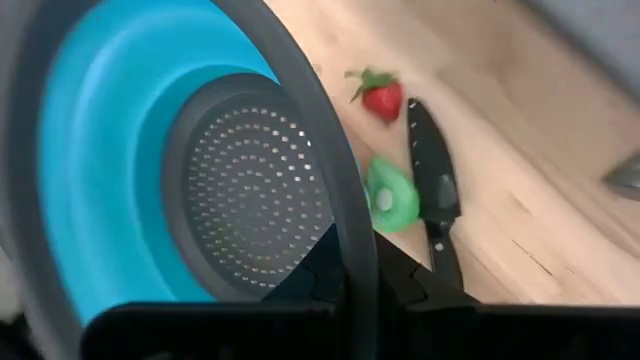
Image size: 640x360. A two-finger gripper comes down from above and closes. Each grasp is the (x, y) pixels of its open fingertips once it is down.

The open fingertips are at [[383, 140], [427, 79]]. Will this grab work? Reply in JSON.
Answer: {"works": false, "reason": "slips"}

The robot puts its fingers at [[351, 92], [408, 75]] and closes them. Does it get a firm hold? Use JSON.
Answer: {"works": true}

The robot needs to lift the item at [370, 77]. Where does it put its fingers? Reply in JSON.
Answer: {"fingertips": [[361, 121], [407, 71]]}

